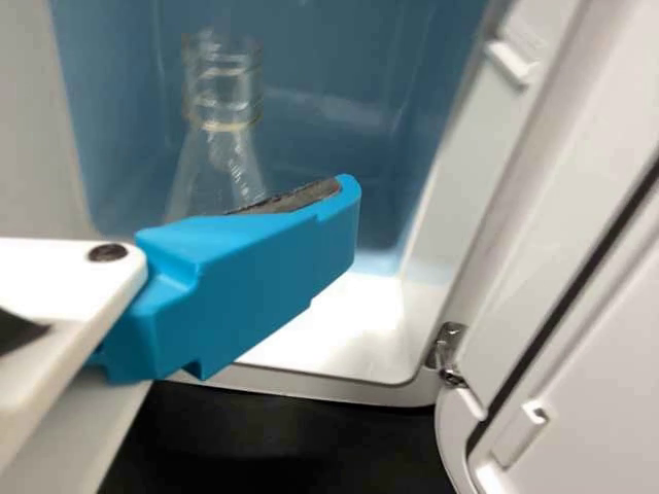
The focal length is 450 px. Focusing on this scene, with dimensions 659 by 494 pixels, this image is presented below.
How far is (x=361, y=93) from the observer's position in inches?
13.76

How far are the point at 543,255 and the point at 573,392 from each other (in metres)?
0.048

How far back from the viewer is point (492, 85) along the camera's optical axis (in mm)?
181

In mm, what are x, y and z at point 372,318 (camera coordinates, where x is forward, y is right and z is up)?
(271, 28, -43)

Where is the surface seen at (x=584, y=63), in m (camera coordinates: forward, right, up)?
(0.136, 0.077, 0.055)

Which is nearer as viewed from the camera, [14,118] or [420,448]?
[14,118]

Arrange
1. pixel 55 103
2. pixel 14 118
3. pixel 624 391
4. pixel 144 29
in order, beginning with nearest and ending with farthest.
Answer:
pixel 624 391
pixel 14 118
pixel 55 103
pixel 144 29

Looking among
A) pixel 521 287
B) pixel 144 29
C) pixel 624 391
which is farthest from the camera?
pixel 144 29

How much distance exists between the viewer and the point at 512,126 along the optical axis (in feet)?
0.520

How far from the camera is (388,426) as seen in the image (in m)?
0.250

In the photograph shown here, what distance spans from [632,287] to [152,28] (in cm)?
33.1

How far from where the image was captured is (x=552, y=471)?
0.556ft

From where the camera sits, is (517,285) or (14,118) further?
(14,118)

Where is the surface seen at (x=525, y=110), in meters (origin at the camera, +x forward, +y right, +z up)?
(0.150, 0.066, 0.046)

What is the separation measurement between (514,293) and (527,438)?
2.20 inches

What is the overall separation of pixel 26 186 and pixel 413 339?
0.212 m

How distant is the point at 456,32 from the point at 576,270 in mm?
162

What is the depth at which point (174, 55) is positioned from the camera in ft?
1.105

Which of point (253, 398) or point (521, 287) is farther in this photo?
point (253, 398)

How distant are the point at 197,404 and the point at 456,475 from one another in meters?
0.137

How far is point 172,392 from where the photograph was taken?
24.8cm

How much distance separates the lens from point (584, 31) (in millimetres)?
132

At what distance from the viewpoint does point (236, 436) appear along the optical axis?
0.234 m
